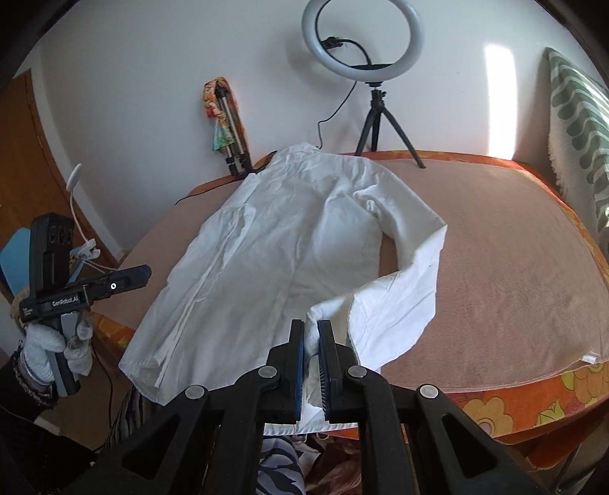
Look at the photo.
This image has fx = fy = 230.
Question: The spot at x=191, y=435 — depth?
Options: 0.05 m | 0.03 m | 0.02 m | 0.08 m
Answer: 0.05 m

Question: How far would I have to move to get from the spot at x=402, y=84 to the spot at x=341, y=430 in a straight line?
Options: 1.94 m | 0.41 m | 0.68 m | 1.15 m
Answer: 0.68 m

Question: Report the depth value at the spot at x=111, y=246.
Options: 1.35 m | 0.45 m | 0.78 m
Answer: 1.35 m

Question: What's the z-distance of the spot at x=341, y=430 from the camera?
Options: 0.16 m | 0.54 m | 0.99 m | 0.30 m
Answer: 0.16 m

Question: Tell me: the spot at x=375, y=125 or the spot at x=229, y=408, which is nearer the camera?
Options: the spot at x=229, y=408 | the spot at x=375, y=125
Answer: the spot at x=229, y=408

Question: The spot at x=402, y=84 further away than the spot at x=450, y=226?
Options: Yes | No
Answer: Yes

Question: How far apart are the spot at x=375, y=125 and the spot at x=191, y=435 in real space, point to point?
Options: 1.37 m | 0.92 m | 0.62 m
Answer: 0.62 m

